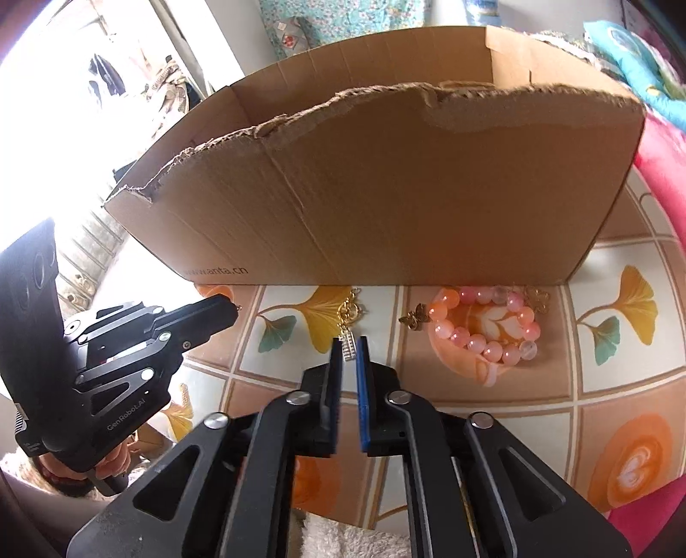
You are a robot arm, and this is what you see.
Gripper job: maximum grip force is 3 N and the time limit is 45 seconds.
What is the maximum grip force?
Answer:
The maximum grip force is 3 N.
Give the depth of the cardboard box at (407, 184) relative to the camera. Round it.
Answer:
4 in
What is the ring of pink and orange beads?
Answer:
It looks like a beaded bracelet.
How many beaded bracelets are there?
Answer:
One
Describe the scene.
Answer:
An open cardboard box with a torn edge sits on a surface patterned with tiles, leaves and coffee cups. Small pieces of jewelry lie in front of it, with black gripper fingers in the foreground. Another black gripper, with a hand beside it, is at the left.
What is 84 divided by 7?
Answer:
84 divided by 7 is 12.
